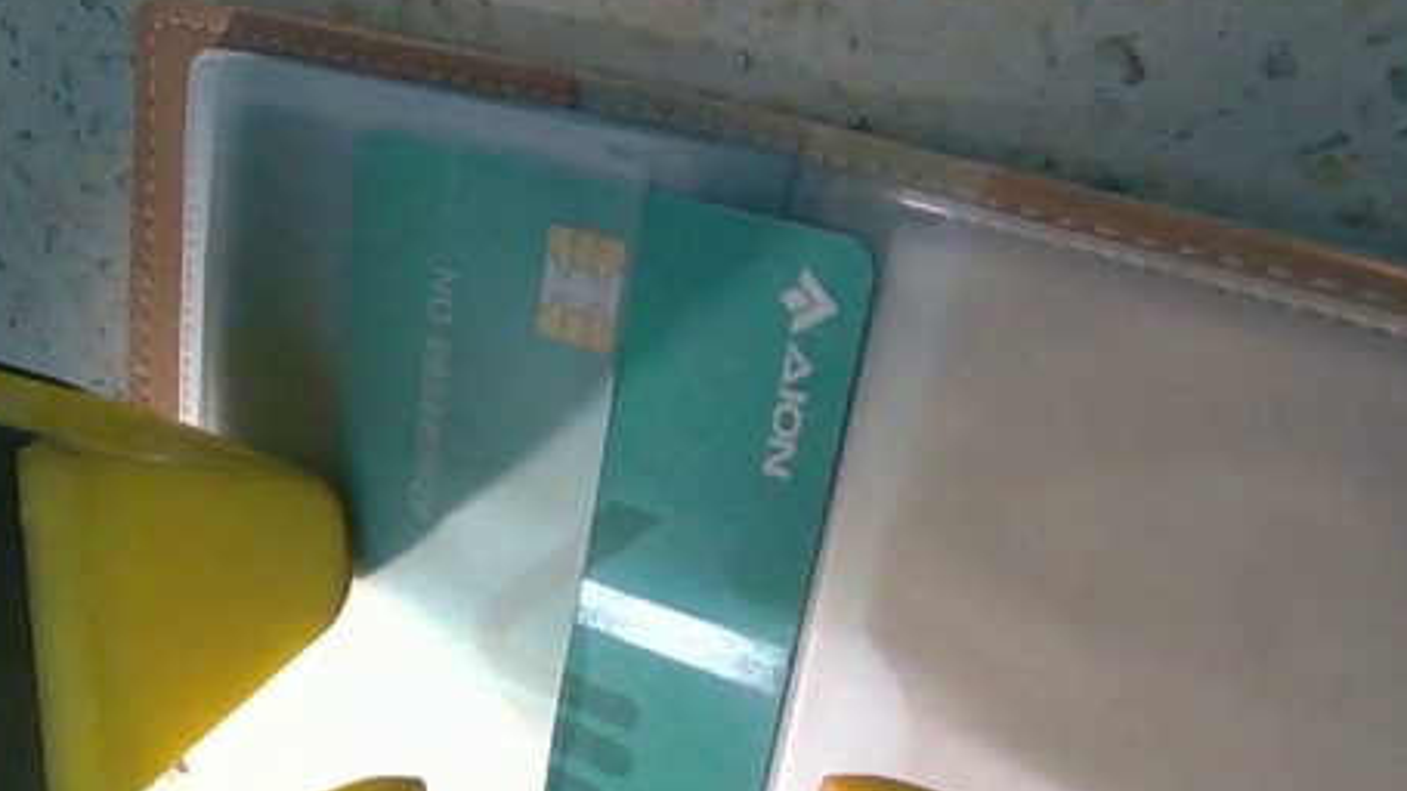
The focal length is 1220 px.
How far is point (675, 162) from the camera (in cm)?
10.5
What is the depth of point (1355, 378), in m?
0.084
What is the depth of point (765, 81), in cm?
11.3
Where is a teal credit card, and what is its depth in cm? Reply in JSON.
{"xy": [746, 307], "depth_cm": 10.4}
